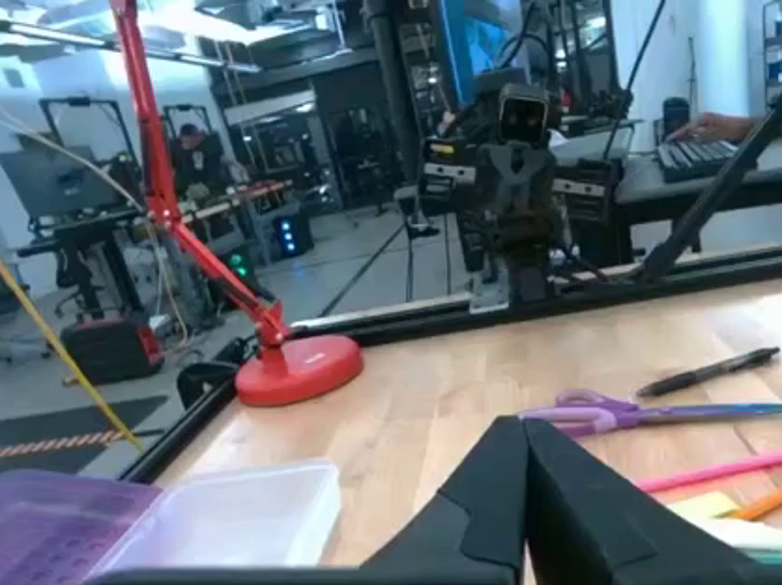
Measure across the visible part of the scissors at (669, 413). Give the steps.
Actual span ≈ 19.5 cm
Endpoints: (521, 413), (777, 413)
Span in the image = 777 − 521 = 256 px
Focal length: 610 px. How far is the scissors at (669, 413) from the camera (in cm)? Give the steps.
Depth = focal length × actual span / span in the image = 610 × 19.5 / 256 = 46.5 cm
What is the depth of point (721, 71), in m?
4.514
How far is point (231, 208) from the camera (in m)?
4.685
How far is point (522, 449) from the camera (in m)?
0.091
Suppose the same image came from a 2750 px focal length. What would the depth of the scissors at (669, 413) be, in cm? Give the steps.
Depth = focal length × actual span / span in the image = 2750 × 19.5 / 256 = 209.5 cm
